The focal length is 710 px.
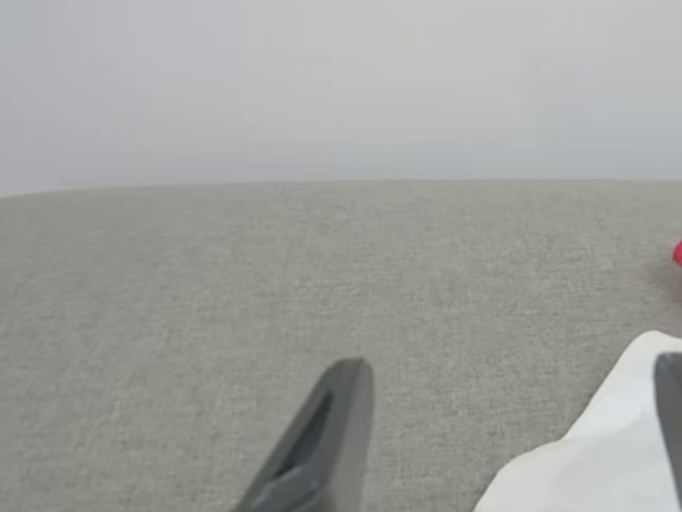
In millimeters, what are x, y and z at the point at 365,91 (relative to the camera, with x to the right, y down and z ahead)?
(18, -115, 509)

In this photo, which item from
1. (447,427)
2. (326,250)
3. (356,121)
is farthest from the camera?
(356,121)

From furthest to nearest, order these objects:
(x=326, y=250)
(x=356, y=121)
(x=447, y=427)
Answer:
(x=356, y=121) → (x=326, y=250) → (x=447, y=427)

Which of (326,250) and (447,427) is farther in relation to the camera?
(326,250)

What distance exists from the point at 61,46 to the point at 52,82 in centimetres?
2.6

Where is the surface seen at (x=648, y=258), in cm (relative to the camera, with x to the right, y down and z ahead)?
(15.0, 0.1, 32.9)

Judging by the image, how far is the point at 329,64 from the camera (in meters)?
0.50

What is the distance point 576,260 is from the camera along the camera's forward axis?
0.34 meters

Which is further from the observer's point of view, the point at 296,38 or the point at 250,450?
the point at 296,38

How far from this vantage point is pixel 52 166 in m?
0.55

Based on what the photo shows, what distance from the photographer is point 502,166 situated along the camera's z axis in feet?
1.75

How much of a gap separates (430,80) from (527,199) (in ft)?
0.48

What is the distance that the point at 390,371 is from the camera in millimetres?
285

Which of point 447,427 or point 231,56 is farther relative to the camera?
point 231,56

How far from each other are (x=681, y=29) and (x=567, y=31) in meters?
0.08

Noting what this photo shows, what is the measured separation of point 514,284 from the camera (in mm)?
324

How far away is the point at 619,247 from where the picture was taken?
34.1 cm

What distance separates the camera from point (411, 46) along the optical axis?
0.49 meters

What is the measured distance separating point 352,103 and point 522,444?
327 millimetres

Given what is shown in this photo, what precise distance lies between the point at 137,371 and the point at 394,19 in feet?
0.95

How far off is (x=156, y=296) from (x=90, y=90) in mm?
224

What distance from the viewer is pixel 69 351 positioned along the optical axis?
0.33 m

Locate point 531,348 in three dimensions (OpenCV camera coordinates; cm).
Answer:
(7.7, 3.8, 28.5)
